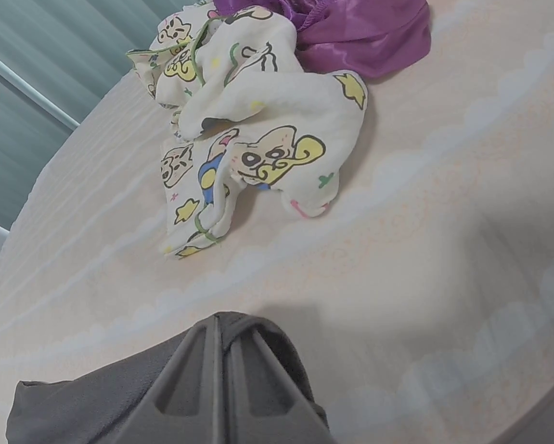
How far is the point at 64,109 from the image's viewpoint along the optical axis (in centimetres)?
105.6

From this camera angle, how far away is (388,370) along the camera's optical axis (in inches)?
3.29

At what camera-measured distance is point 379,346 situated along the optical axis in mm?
89

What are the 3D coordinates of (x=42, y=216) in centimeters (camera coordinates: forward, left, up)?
(45.9, 59.1, -0.3)

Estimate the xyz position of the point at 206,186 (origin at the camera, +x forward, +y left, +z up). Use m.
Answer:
(0.146, 0.042, 0.021)

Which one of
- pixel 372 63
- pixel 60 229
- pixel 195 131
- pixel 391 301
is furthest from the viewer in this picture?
pixel 60 229

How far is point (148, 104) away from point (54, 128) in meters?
1.434

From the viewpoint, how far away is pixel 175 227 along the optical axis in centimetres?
16.1

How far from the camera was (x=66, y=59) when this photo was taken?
2.831 feet

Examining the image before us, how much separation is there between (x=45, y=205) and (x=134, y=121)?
432 millimetres

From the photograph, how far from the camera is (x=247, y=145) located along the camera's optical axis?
0.125 m

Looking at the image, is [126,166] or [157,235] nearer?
[157,235]

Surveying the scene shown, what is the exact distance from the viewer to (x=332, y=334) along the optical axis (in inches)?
3.87

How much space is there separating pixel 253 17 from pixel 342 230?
0.139 m

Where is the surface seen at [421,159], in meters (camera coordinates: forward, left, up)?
(0.110, -0.069, 0.027)

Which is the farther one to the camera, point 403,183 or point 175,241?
point 175,241

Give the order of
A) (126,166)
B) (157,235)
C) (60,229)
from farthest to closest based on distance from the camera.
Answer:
(60,229), (126,166), (157,235)

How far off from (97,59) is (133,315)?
1503mm

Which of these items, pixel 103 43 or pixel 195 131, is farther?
pixel 103 43

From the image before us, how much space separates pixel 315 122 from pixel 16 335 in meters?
0.500

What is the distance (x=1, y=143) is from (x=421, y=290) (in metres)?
2.158

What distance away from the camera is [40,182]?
2.634 ft

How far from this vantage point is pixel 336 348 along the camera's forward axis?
0.095 metres
